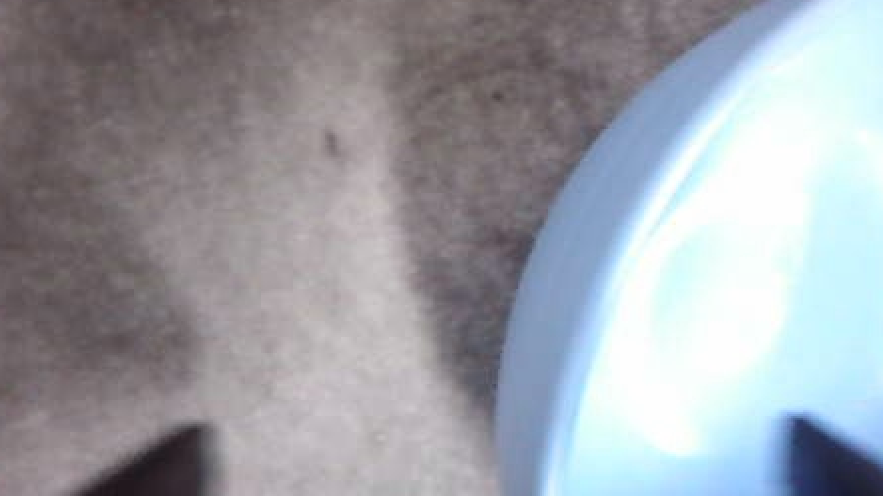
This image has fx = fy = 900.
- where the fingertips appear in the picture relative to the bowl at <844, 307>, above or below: below
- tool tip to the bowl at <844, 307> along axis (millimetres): 55
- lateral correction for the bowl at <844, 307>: right
